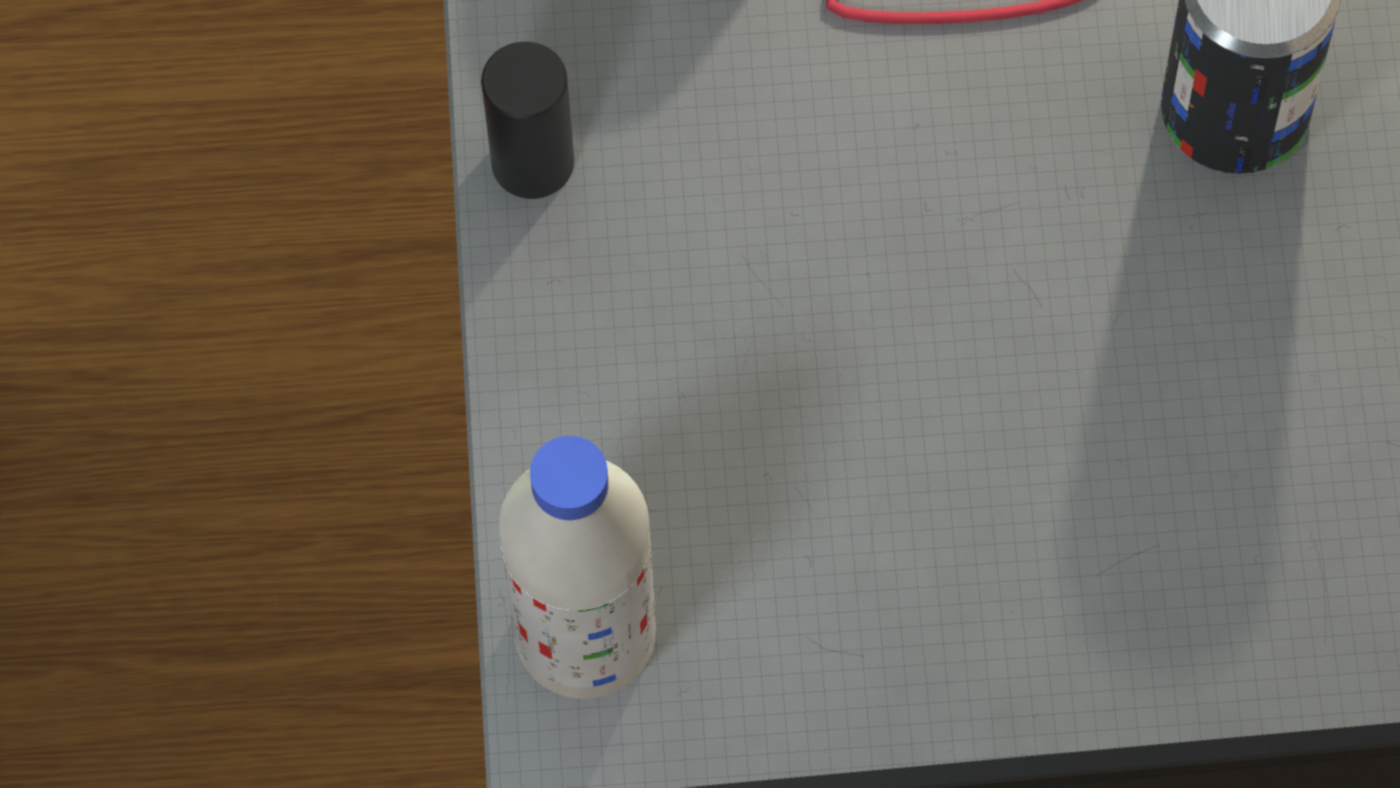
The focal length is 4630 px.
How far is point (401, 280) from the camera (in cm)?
301.5
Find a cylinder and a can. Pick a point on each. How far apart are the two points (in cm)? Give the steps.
Cylinder: at (528, 119), depth ≈ 195.2 cm
Can: at (1244, 79), depth ≈ 193.8 cm
Offset across the image ≈ 30.1 cm
Depth offset = 195.2 - 193.8 = 1.4 cm
Distance = √(offset across the image² + depth offset²) = √(30.1² + 1.4²) = 30.1 cm
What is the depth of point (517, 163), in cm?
199.3
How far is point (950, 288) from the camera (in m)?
2.008
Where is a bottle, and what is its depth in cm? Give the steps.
Pixel: (578, 571)
Edge pixels: (506, 576), (651, 558)
Size in the image = √((651 - 506)² + (576 - 558)²) = 146 px
True size ≈ 5.8 cm
Depth = focal length × true size / size in the image = 4630 × 5.8 / 146 = 183.9 cm
